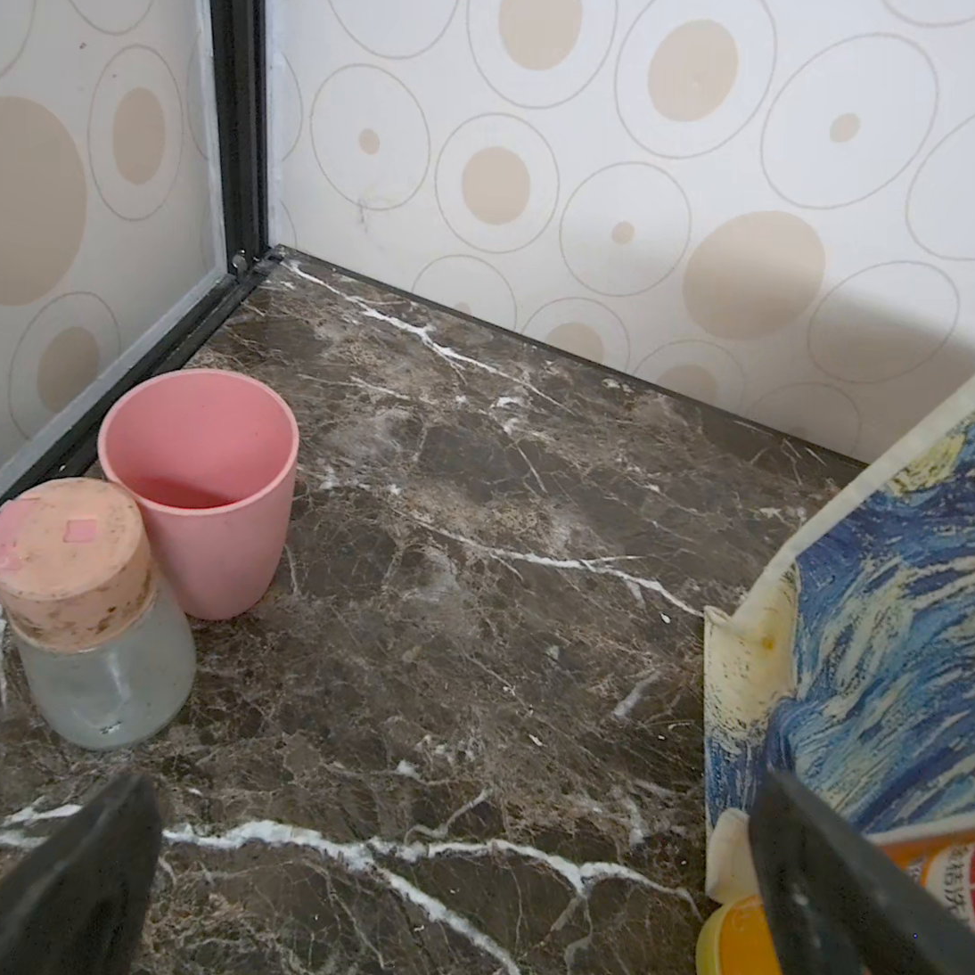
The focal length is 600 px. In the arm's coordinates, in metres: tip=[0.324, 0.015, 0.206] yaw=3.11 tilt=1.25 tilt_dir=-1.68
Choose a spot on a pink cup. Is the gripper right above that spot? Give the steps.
Pink cup: pixel (200, 433)
Going straight down, the gripper lands at: (335, 971)
Gap right in the image: about -0.096 m
Gap up in the image: about 0.180 m
Image right, in the arm's axes = (cos(yaw), sin(yaw)) = (cos(3.11), sin(3.11)) = (-1.000, 0.032)
Image up, in the arm's axes = (-sin(yaw), cos(yaw)) = (-0.032, -1.000)
Move = gap right * image right + gap up * image up = -0.096 * (-1.000, 0.032) + 0.180 * (-0.032, -1.000) = (0.090, -0.183) m
Goal = tip + move = (0.324, 0.015) + (0.090, -0.183) = (0.414, -0.168) m
Length of the move = sqrt(0.090^2 + (-0.183)^2) = 0.204 m
Lined up (within 0.02 m)? 0.204 >= 0.02, so no
